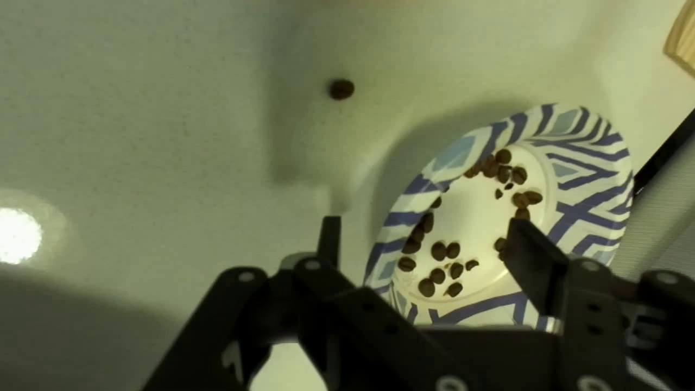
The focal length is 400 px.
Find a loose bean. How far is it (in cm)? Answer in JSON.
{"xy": [341, 89], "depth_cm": 15.3}
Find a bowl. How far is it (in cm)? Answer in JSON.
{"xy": [589, 182], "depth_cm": 20.2}
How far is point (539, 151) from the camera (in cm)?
19.9
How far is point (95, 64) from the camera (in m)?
0.122
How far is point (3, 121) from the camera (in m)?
0.120
